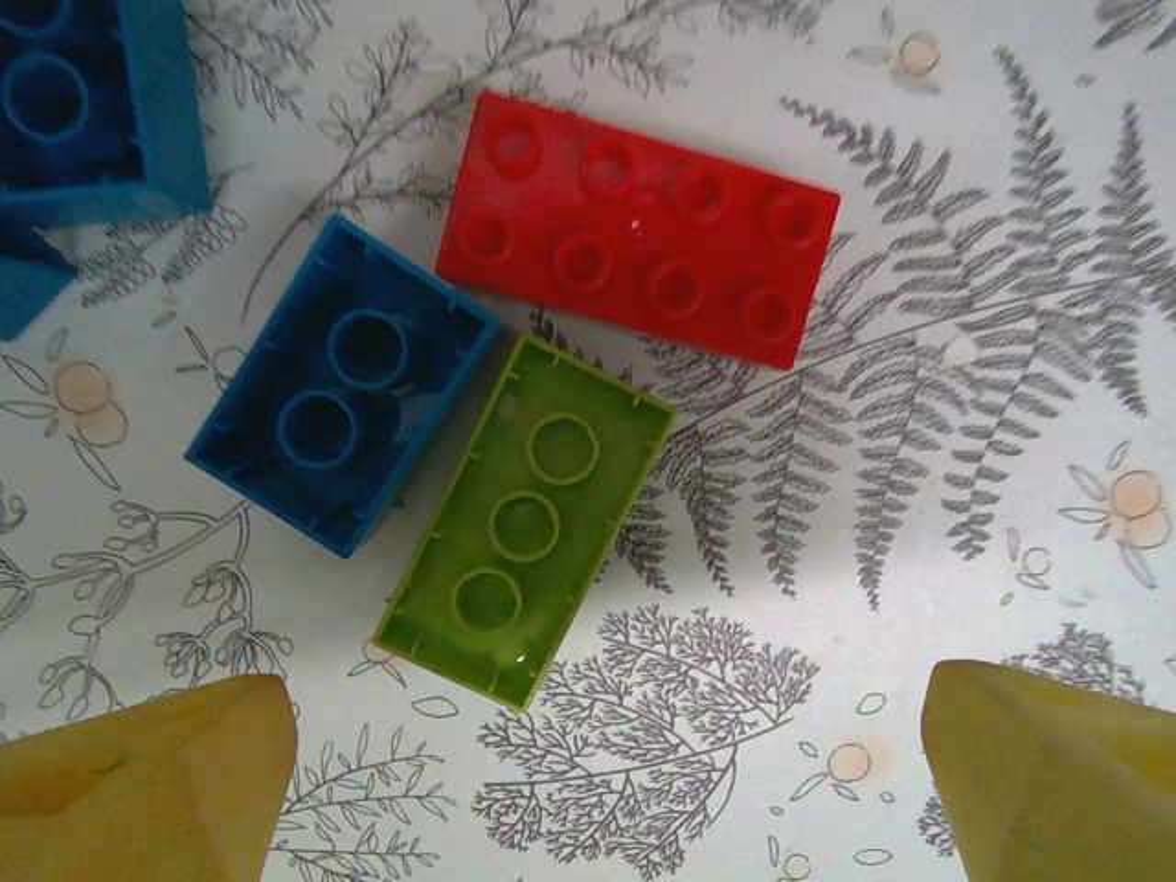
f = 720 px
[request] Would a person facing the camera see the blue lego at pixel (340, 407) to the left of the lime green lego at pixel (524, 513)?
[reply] No.
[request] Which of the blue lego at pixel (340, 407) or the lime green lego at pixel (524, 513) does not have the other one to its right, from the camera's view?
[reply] The lime green lego.
